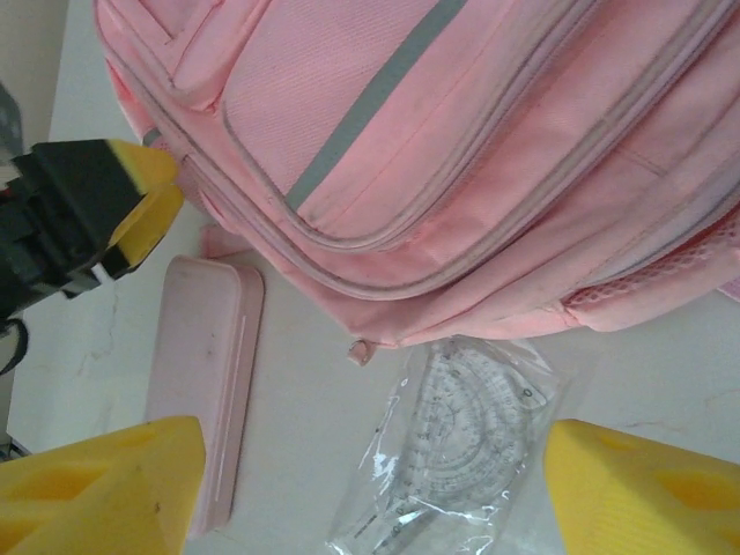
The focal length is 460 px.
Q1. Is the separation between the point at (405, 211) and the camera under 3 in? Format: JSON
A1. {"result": false}

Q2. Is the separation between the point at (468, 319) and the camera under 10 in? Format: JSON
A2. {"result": true}

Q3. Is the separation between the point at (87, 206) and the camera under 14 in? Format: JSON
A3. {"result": true}

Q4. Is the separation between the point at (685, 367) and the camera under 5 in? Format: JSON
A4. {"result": false}

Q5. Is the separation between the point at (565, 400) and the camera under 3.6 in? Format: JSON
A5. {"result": false}

